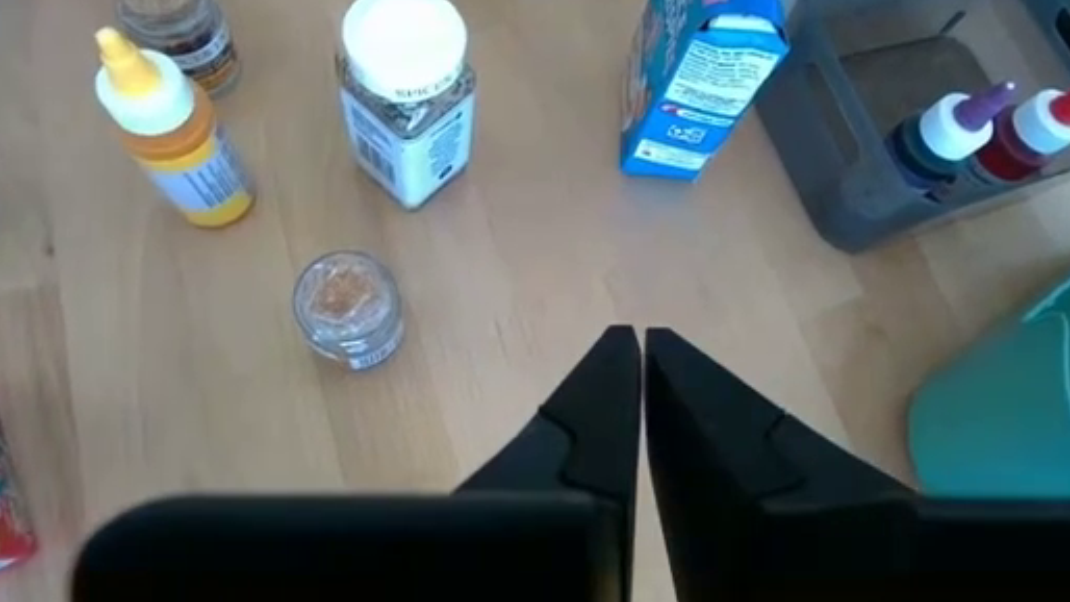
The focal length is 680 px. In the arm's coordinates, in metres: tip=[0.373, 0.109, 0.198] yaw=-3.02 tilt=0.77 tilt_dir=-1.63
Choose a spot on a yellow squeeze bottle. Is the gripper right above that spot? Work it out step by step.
Yellow squeeze bottle: pixel (167, 134)
Where the gripper would land: (524, 463)
Gap right in the picture ≈ -0.141 m
Gap up in the picture ≈ 0.104 m
Picture right, in the arm's axes = (cos(yaw), sin(yaw)) = (cos(-3.02), sin(-3.02)) = (-0.993, -0.121)
Picture up, in the arm's axes = (-sin(yaw), cos(yaw)) = (0.121, -0.993)
Move = gap right * picture right + gap up * picture up = -0.141 * (-0.993, -0.121) + 0.104 * (0.121, -0.993) = (0.153, -0.086) m
New position = tip + move = (0.373, 0.109) + (0.153, -0.086) = (0.526, 0.023) m
Length of the move = sqrt(0.153^2 + (-0.086)^2) = 0.176 m
Lined up (within 0.02 m)? 0.176 >= 0.02, so no
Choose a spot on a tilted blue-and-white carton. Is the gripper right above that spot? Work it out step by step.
Tilted blue-and-white carton: pixel (712, 40)
Where the gripper would land: (524, 463)
Gap right in the picture ≈ 0.057 m
Gap up in the picture ≈ 0.148 m
Picture right, in the arm's axes = (cos(yaw), sin(yaw)) = (cos(-3.02), sin(-3.02)) = (-0.993, -0.121)
Picture up, in the arm's axes = (-sin(yaw), cos(yaw)) = (0.121, -0.993)
Move = gap right * picture right + gap up * picture up = 0.057 * (-0.993, -0.121) + 0.148 * (0.121, -0.993) = (-0.039, -0.154) m
New position = tip + move = (0.373, 0.109) + (-0.039, -0.154) = (0.334, -0.045) m
Length of the move = sqrt((-0.039)^2 + (-0.154)^2) = 0.159 m
Lined up (within 0.02 m)? 0.159 >= 0.02, so no
